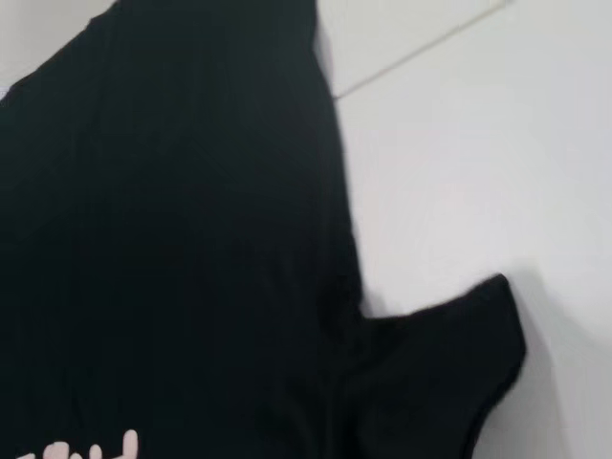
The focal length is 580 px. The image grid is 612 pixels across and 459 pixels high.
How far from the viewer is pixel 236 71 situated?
1.526 ft

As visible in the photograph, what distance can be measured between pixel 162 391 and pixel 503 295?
234 millimetres

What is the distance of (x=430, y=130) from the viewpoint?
1.104 feet

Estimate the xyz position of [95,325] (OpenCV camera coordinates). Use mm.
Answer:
(-170, 74, 458)

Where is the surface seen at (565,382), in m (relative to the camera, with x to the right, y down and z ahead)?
(0.108, 0.065, 0.249)

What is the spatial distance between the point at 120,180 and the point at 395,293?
0.983 feet

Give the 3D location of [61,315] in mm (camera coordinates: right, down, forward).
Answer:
(-209, 70, 490)

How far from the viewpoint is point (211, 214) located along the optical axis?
42.3cm

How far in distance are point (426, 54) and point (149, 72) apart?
11.45 inches

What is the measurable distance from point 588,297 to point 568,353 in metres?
0.026

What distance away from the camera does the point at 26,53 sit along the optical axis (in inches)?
28.92

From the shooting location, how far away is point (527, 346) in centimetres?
26.3

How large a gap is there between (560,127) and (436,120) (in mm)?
70

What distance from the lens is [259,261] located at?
0.379 meters

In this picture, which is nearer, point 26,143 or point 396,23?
point 396,23

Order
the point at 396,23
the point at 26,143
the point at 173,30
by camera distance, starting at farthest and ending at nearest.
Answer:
the point at 26,143 → the point at 173,30 → the point at 396,23

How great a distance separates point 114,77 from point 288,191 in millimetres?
293

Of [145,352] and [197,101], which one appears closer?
[145,352]

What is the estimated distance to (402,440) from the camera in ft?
0.917

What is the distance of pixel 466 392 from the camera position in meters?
0.269

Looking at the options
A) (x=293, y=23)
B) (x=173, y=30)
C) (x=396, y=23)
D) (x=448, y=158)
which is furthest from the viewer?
(x=173, y=30)

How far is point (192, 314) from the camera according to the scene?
39.8 centimetres

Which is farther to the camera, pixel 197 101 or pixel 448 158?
pixel 197 101
